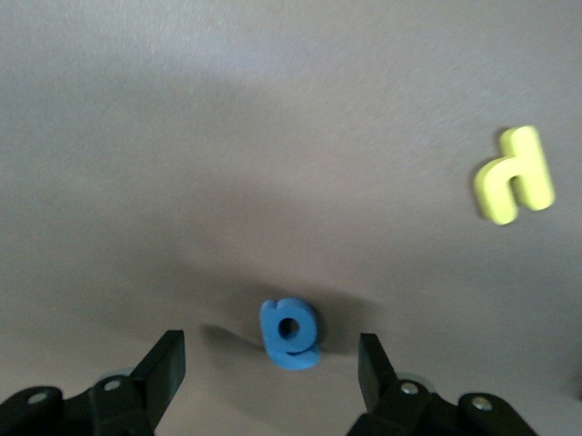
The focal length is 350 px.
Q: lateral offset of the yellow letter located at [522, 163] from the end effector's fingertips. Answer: right 9.7 centimetres
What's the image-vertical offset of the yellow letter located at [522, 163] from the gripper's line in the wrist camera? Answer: up 8.7 centimetres
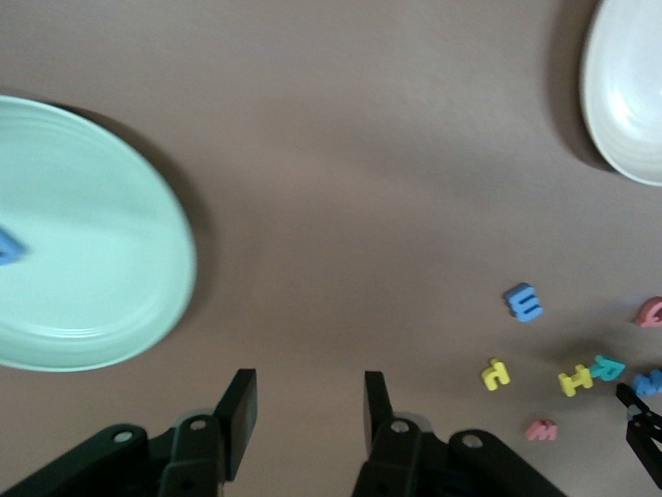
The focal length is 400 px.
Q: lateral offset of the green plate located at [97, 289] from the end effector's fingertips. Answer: left 17.2 centimetres
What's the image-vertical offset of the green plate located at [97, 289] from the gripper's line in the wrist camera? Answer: up 2.2 centimetres
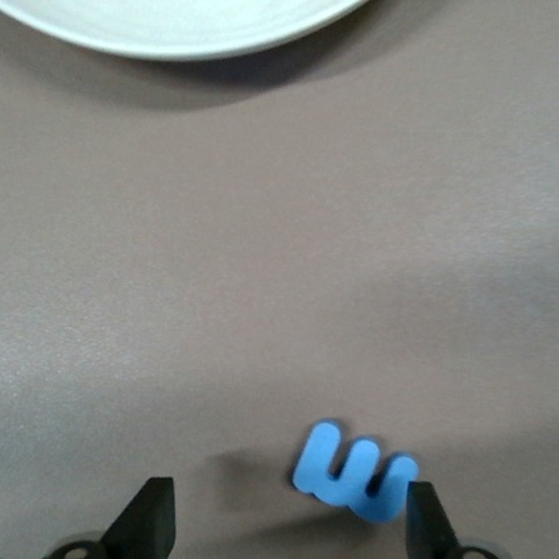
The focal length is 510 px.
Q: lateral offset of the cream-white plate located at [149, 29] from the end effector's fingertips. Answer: left 4.6 centimetres
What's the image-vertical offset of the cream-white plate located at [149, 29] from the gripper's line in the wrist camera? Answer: up 15.6 centimetres
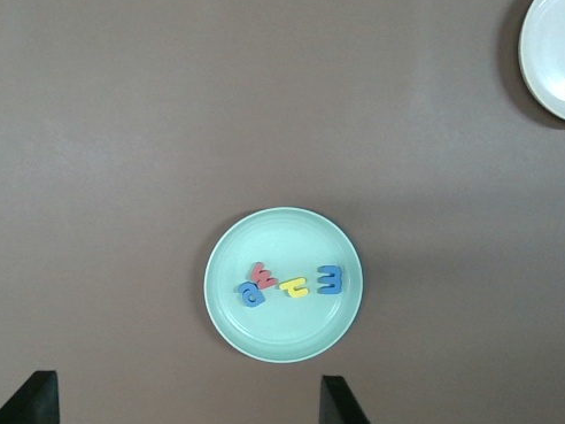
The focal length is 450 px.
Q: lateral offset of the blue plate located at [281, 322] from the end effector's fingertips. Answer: right 9.3 centimetres
